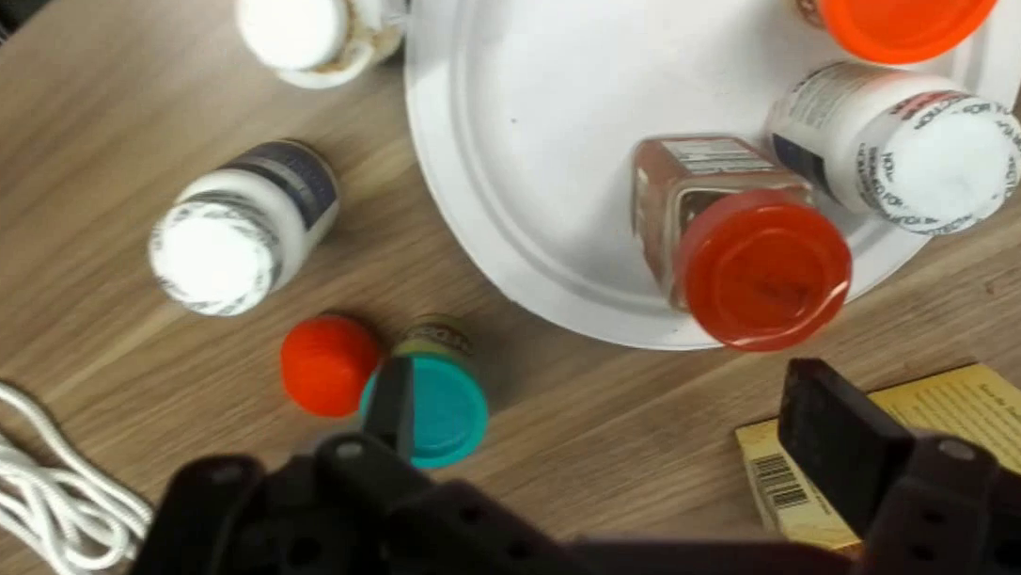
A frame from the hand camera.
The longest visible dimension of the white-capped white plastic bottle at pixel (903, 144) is 3.3 in.
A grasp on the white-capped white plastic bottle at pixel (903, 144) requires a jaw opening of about 1.7 in.
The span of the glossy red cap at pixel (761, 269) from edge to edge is 1.6 in.
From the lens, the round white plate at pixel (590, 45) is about 10.4 in away.
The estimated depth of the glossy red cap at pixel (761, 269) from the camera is 7.1 in.
